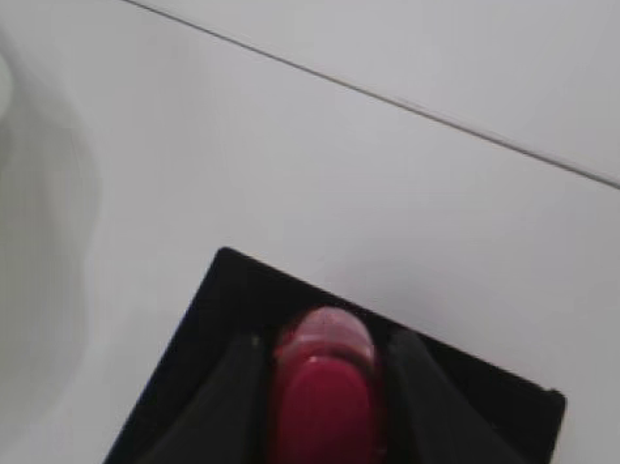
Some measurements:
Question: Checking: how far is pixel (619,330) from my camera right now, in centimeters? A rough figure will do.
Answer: The camera is 22 centimeters from pixel (619,330).

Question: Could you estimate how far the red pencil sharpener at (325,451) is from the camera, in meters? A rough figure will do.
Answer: Close to 0.10 meters.

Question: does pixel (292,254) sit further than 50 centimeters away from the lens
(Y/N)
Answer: N

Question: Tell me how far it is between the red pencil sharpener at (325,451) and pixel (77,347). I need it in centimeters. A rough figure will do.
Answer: About 16 centimeters.

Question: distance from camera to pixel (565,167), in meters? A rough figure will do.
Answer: Close to 0.25 meters.

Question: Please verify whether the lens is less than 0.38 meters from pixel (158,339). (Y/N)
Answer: Y

